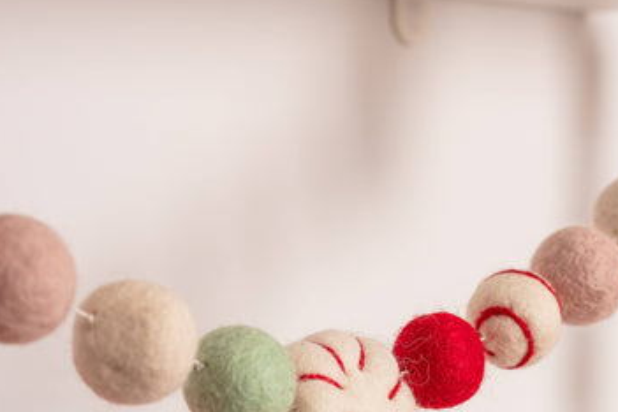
how wide the red felt ball at 441,360 is? Use a full sentence. Width-wise, the red felt ball at 441,360 comes in at 2.2 cm.
Which one is farther, camera-wise: the red felt ball at 441,360 or the pink felt ball at 13,279? Use a full sentence. Comparing the red felt ball at 441,360 with the pink felt ball at 13,279, the object at greater depth is the red felt ball.
Compute the depth of the green felt ball at 240,382 in camera coordinates. Use a full sentence. From where the picture was taken, the green felt ball at 240,382 is about 37.1 cm away.
